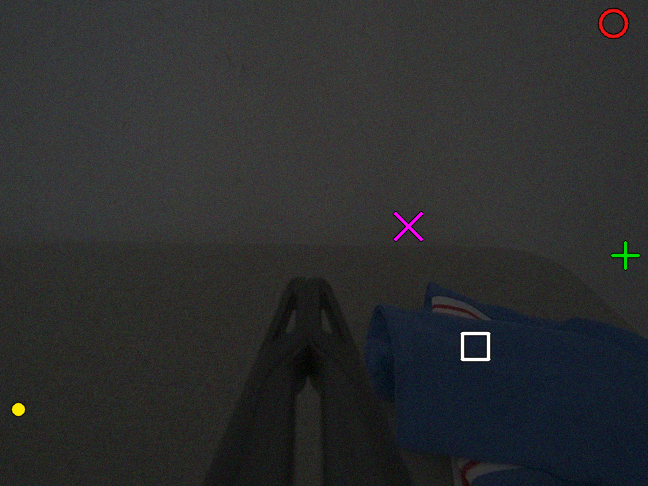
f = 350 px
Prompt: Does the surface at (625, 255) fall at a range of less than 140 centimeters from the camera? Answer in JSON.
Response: {"answer": true}

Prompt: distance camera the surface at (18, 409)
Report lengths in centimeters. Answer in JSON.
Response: {"answer_cm": 21.9}

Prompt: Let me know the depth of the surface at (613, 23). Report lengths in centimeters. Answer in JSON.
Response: {"answer_cm": 43.1}

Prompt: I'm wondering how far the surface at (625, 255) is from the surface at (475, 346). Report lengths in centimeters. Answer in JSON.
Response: {"answer_cm": 56.0}

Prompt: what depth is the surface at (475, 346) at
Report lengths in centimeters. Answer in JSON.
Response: {"answer_cm": 23.9}

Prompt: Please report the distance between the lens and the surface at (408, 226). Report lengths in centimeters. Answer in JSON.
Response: {"answer_cm": 58.0}

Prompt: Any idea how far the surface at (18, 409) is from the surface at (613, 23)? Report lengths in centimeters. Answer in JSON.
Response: {"answer_cm": 71.8}

